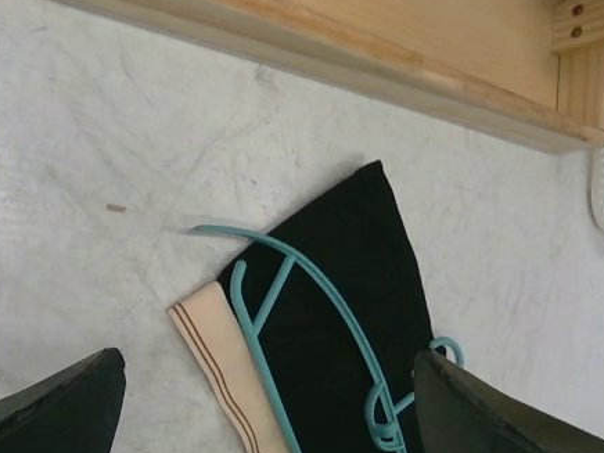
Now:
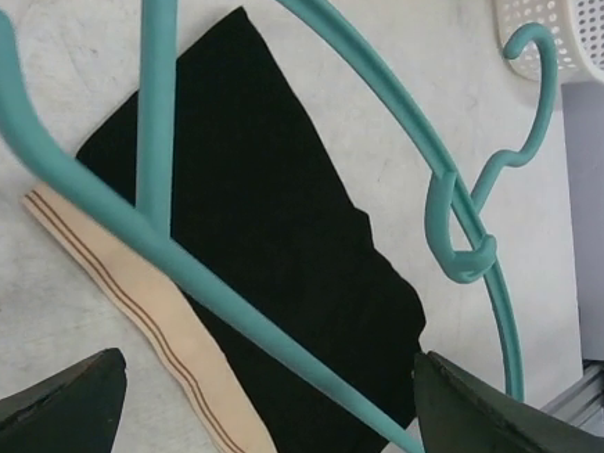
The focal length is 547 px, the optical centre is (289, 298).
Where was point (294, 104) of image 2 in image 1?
[405, 245]
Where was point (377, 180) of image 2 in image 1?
[459, 316]
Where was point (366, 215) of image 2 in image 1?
[443, 346]
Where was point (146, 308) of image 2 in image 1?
[245, 409]
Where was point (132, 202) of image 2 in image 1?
[255, 315]
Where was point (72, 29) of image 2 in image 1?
[241, 162]
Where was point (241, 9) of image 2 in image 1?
[379, 161]
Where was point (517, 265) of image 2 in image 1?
[569, 408]
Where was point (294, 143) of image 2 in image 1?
[397, 278]
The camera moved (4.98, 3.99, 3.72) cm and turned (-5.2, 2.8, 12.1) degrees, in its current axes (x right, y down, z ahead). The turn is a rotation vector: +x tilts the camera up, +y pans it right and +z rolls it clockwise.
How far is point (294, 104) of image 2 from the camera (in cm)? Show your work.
In image 1: (405, 245)
Lens distortion: small
Corrected for the turn = (405, 245) rotated by (5.2, -2.8, -12.1) degrees = (360, 175)
Shift in y = 175 - 104 = 71 px
Pixels from centre = 175 - 298 = -123 px
Depth = (focal length · move down - pixels from centre · move ahead) / shift = (547 · 3.99 - (-123) · 3.72) / 71 = (2182.53 - (-457.56)) / 71 = 2640.09 / 71 = 37.2 cm
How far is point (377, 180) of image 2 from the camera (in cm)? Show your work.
In image 1: (459, 316)
Lens distortion: small
Corrected for the turn = (459, 316) rotated by (5.2, -2.8, -12.1) degrees = (426, 234)
Shift in y = 234 - 180 = 54 px
Pixels from centre = 234 - 298 = -64 px
Depth = (focal length · move down - pixels from centre · move ahead) / shift = (547 · 3.99 - (-64) · 3.72) / 54 = (2182.53 - (-238.08)) / 54 = 2420.61 / 54 = 44.8 cm
